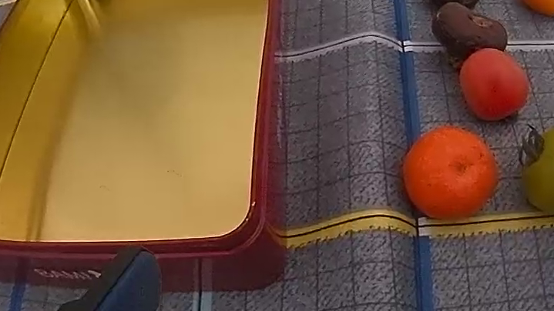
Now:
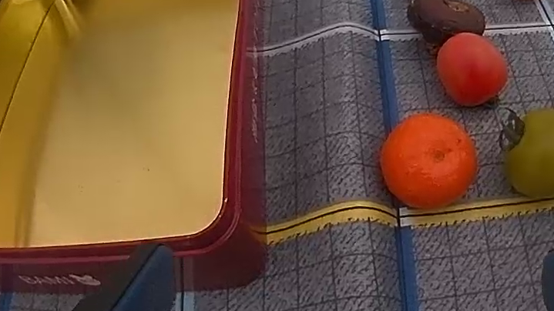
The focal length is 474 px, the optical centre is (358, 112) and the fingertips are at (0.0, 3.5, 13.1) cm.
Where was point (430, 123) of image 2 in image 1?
[452, 135]
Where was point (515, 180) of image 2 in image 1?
[531, 195]
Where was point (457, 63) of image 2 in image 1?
[479, 78]
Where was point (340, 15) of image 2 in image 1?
[365, 25]
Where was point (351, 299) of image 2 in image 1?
[370, 305]
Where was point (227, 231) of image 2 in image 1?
[253, 234]
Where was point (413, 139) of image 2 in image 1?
[436, 151]
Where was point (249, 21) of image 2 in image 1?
[276, 26]
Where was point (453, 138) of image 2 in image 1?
[475, 152]
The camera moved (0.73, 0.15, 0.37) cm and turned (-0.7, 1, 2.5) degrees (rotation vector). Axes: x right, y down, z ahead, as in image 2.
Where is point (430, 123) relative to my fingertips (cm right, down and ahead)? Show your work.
In image 1: (452, 135)
Lens distortion: too large to triangulate
Depth by eye ≈ 18.9 cm
Right of the camera = (x - centre x) · depth / focal length = (430 - 358) · 18.9 / 474 = 2.9 cm
Down from the camera = (y - centre y) · depth / focal length = (123 - 112) · 18.9 / 474 = 0.4 cm
Offset = (right, down, depth) - fingertips = (2.9, 0.4, 18.9) - (0.0, 3.5, 13.1) = (2.9, -3.1, 5.8) cm
Is that point where the fingertips would close? no
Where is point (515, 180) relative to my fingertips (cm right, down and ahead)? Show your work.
In image 1: (531, 195)
Lens distortion: too large to triangulate
Depth by eye ≈ 18.6 cm
Right of the camera ≈ 6.4 cm
Down from the camera ≈ 2.8 cm
Offset = (right, down, depth) - fingertips = (6.4, 2.8, 18.6) - (0.0, 3.5, 13.1) = (6.4, -0.7, 5.5) cm
Is that point where the fingertips would close? no
